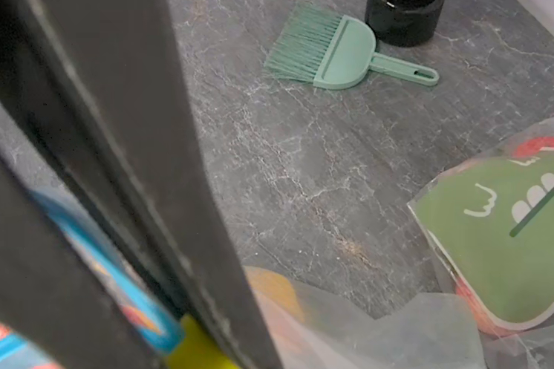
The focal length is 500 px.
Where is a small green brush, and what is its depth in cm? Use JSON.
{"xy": [322, 53], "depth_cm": 59.8}
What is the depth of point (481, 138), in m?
0.531
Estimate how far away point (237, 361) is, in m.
0.077
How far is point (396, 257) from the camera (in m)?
0.451
